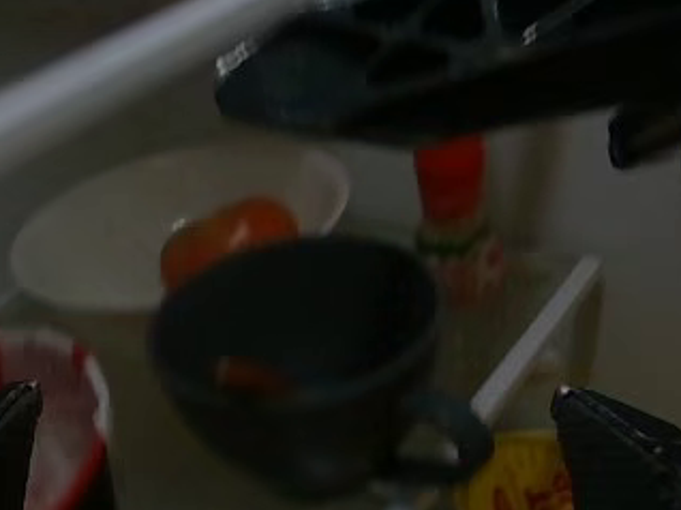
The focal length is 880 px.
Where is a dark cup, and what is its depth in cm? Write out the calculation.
Pixel: (341, 408)
Edge pixels: (192, 425), (437, 334)
Span in the image = √((437 − 192)² + (425 − 334)²) = 261 px
True span ≈ 8.2 cm
Distance = focal length × true span ÷ span in the image = 880 × 8.2 ÷ 261 = 27.6 cm
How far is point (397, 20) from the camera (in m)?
0.116
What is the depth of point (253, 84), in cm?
12.9
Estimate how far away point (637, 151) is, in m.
0.153
